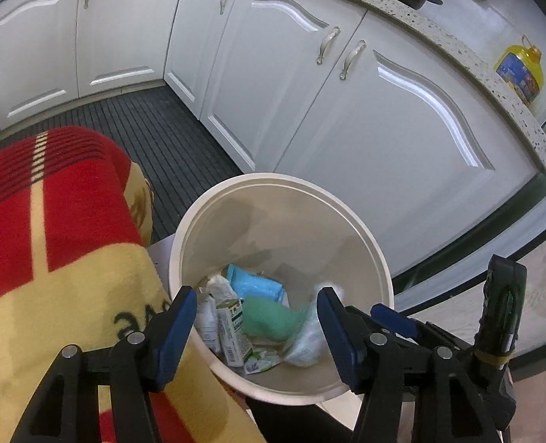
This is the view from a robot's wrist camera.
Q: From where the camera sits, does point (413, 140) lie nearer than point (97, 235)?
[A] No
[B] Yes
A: [A] No
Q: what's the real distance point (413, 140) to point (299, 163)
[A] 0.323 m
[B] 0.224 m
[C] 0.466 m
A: [A] 0.323 m
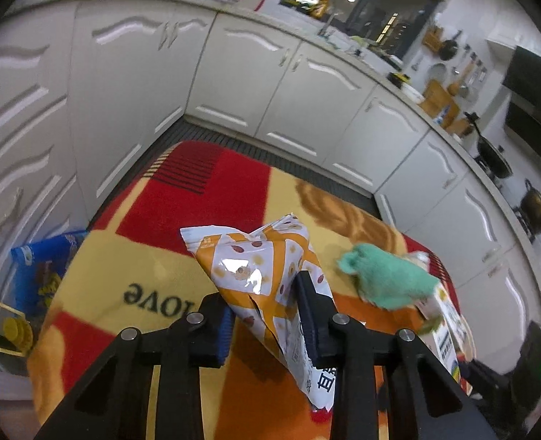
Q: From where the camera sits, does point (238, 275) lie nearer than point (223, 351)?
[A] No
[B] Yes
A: [A] No
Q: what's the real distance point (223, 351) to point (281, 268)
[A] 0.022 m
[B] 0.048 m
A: [B] 0.048 m
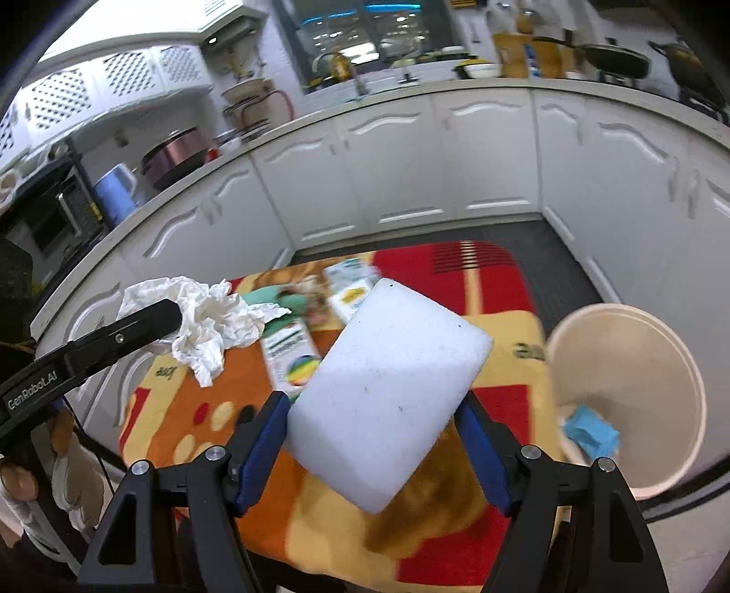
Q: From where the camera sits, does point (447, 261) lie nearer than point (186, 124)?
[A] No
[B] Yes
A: [B] Yes
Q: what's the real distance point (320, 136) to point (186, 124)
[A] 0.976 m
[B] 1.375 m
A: [A] 0.976 m
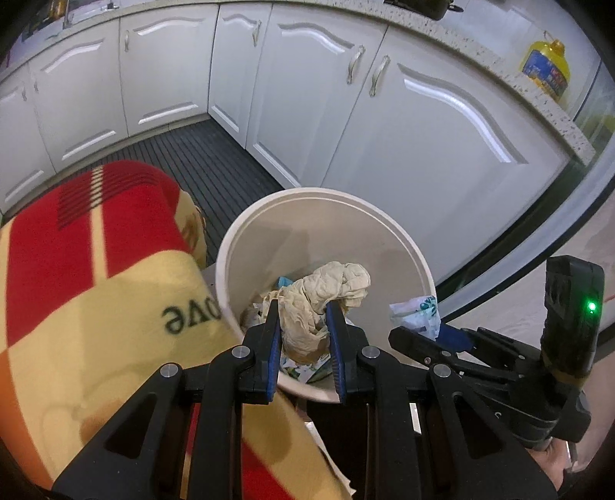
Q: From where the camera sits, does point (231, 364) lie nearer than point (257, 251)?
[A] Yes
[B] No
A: [A] Yes
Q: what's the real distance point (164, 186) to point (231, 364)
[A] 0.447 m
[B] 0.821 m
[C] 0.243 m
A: [C] 0.243 m
